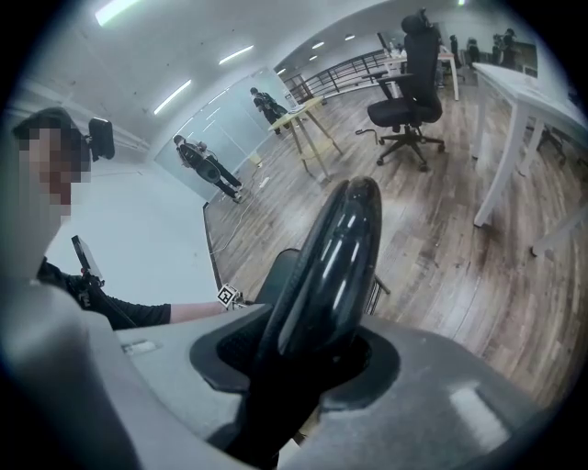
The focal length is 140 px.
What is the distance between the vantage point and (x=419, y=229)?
0.68m

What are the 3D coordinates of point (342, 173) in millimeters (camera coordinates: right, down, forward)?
(461, -634, 1294)

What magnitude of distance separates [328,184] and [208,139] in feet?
14.25

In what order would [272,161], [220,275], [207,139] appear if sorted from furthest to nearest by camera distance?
[207,139] → [272,161] → [220,275]

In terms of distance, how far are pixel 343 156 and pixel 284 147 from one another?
1.79 m

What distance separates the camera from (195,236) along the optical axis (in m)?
1.99

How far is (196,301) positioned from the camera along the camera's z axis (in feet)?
3.22

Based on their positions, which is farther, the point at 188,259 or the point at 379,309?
the point at 188,259

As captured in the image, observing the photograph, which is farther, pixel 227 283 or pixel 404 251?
pixel 227 283

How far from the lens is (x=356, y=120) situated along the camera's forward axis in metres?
1.73

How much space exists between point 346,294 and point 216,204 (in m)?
4.01

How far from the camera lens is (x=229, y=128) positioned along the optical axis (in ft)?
11.39

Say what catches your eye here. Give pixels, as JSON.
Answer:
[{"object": "glossy backrest", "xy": [335, 243]}]

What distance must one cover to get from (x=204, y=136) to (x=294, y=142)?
9.948 ft

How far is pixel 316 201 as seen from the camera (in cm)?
130.2

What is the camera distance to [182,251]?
55.23 inches

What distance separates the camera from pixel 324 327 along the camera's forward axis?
0.06m

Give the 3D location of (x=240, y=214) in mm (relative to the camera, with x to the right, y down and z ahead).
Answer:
(-901, -364, 2135)
